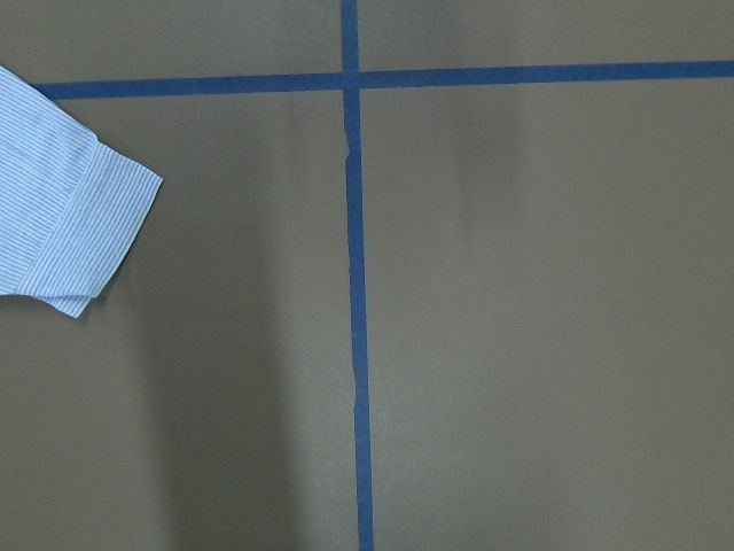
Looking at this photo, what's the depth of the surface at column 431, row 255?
0.335 metres
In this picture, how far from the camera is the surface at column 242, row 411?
0.344 metres
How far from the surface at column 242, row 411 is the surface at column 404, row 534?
0.136 metres
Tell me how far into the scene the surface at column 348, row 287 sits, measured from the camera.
0.337 metres
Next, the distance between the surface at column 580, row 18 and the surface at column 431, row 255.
0.169 metres
